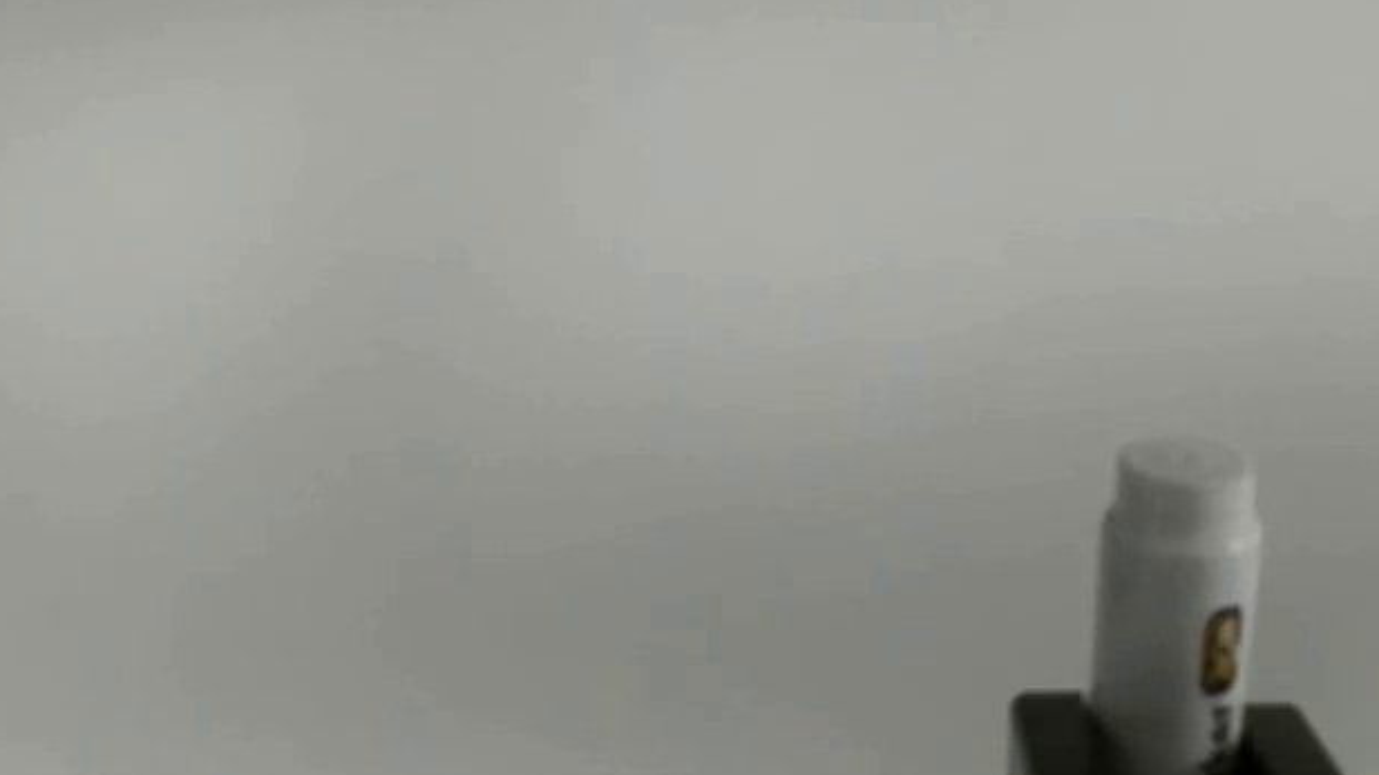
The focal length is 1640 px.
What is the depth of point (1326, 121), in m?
0.32
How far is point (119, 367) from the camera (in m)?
0.35
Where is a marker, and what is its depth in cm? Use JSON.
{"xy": [1178, 575], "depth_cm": 15.3}
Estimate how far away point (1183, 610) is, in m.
0.15
